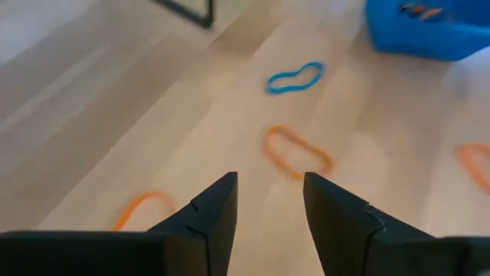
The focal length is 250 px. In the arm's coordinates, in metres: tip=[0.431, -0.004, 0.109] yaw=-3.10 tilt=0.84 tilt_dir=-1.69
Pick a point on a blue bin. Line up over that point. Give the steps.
Blue bin: pixel (439, 41)
Going straight down, the gripper lands at: (236, 224)
Gap right in the picture ~ 0.237 m
Gap up in the picture ~ 0.209 m
Picture right, in the arm's axes = (cos(yaw), sin(yaw)) = (cos(-3.10), sin(-3.10)) = (-0.999, -0.042)
Picture up, in the arm's axes = (-sin(yaw), cos(yaw)) = (0.042, -0.999)
Move = gap right * picture right + gap up * picture up = 0.237 * (-0.999, -0.042) + 0.209 * (0.042, -0.999) = (-0.228, -0.219) m
New position = tip + move = (0.431, -0.004) + (-0.228, -0.219) = (0.203, -0.223) m
Distance to move = sqrt((-0.228)**2 + (-0.219)**2) = 0.316 m
Lined up before moving (within 0.02 m)? 0.316 >= 0.02, so no
